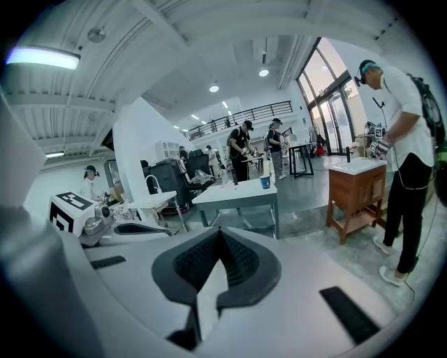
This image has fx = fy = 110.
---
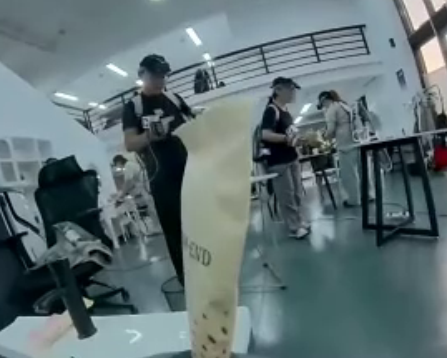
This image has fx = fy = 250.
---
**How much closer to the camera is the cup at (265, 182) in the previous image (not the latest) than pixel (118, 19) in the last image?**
4.88 meters

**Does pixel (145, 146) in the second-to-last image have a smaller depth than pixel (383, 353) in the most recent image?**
Nope

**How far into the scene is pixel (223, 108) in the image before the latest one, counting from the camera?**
6.29 meters

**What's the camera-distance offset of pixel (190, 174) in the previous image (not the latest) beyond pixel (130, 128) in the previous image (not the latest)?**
0.85 meters

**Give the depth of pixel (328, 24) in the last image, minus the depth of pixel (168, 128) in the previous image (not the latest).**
1.85 meters

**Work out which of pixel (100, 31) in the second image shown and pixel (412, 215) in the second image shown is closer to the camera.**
Pixel (412, 215) in the second image shown

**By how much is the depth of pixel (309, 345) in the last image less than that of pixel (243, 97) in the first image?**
4.93 meters

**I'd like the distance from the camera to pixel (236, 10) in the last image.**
5.84 meters

